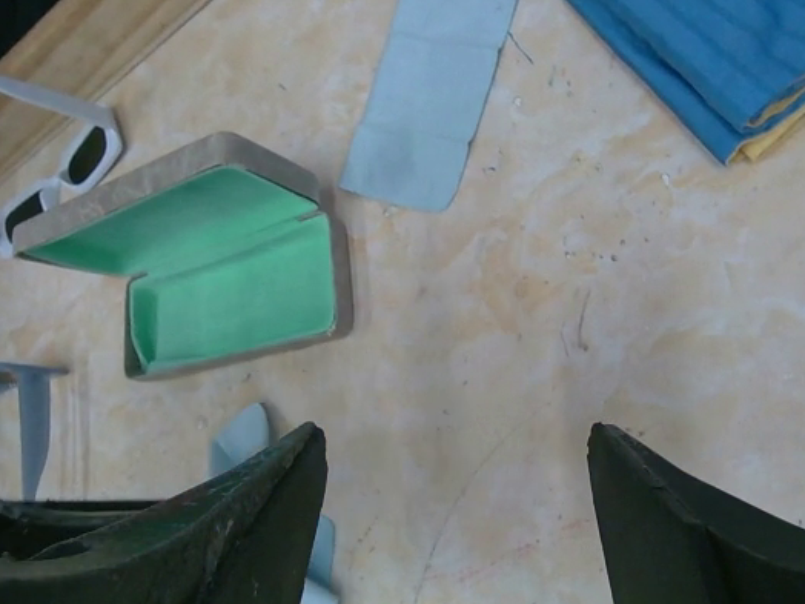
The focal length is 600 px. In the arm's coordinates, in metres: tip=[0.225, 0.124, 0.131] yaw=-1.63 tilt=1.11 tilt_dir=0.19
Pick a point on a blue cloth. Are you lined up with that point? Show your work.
Blue cloth: at (724, 48)
Where the gripper would land if lowered straight down: (589, 444)
Gap right in the picture ≈ 0.065 m
Gap up in the picture ≈ 0.147 m
Picture right, in the arm's axes = (cos(yaw), sin(yaw)) = (cos(-1.63), sin(-1.63)) = (-0.059, -0.998)
Picture up, in the arm's axes = (-sin(yaw), cos(yaw)) = (0.998, -0.059)
Move = gap right * picture right + gap up * picture up = 0.065 * (-0.059, -0.998) + 0.147 * (0.998, -0.059) = (0.143, -0.074) m
New position = tip + move = (0.225, 0.124) + (0.143, -0.074) = (0.368, 0.050) m
Distance to move = sqrt(0.143^2 + (-0.074)^2) = 0.161 m
Lined up (within 0.02 m)? 0.161 >= 0.02, so no
